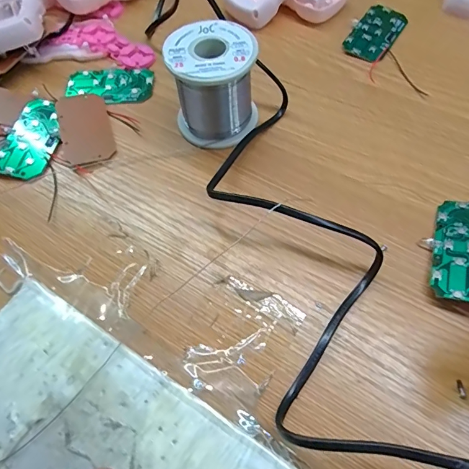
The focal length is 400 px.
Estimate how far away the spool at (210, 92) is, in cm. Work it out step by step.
Opposite edges: (209, 19), (209, 148)
True size ≈ 9.4 cm
Size in the image = 148 - 19 = 129 px
Depth = focal length * true size / size in the image = 400 * 9.4 / 129 = 29.1 cm
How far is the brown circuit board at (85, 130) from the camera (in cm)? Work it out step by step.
Opposite edges: (81, 95), (90, 163)
True size ≈ 5.4 cm
Size in the image = sqrt((90 - 81)^2 + (163 - 95)^2) = 69 px
Depth = focal length * true size / size in the image = 400 * 5.4 / 69 = 31.3 cm
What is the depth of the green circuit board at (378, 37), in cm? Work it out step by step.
Opposite edges: (392, 9), (357, 58)
True size ≈ 5.4 cm
Size in the image = sqrt((392 - 357)^2 + (58 - 9)^2) = 60 px
Depth = focal length * true size / size in the image = 400 * 5.4 / 60 = 36.0 cm
